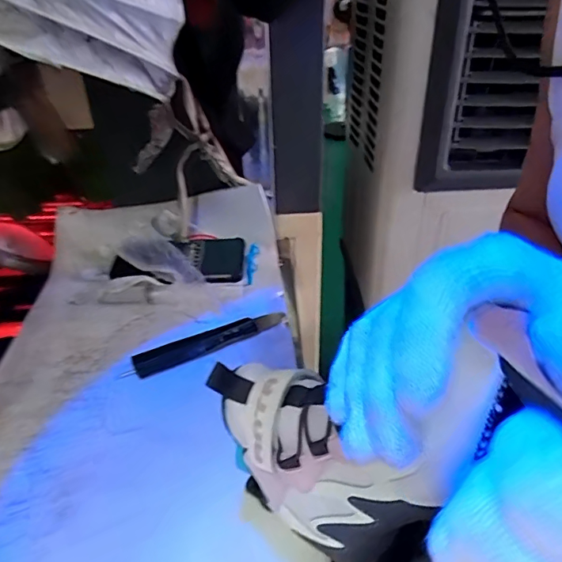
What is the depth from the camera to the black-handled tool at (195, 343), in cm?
49.7
